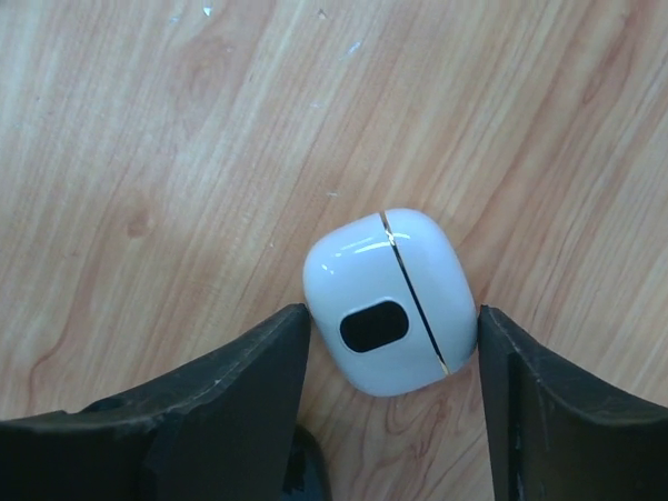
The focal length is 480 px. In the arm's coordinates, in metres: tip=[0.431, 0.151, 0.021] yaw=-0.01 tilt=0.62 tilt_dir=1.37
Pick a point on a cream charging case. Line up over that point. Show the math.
Cream charging case: pixel (386, 289)
Going straight down, the gripper lands at: (387, 321)
Gap right in the image: about -0.001 m
Gap up in the image: about 0.016 m
Image right, in the arm's axes = (cos(yaw), sin(yaw)) = (cos(-0.01), sin(-0.01)) = (1.000, -0.010)
Image up, in the arm's axes = (-sin(yaw), cos(yaw)) = (0.010, 1.000)
Move = gap right * image right + gap up * image up = -0.001 * (1.000, -0.010) + 0.016 * (0.010, 1.000) = (-0.001, 0.016) m
New position = tip + move = (0.431, 0.151) + (-0.001, 0.016) = (0.430, 0.167) m
Distance to move = sqrt((-0.001)^2 + 0.016^2) = 0.016 m
Lined up before the move (within 0.02 m)? 0.016 < 0.02, so yes
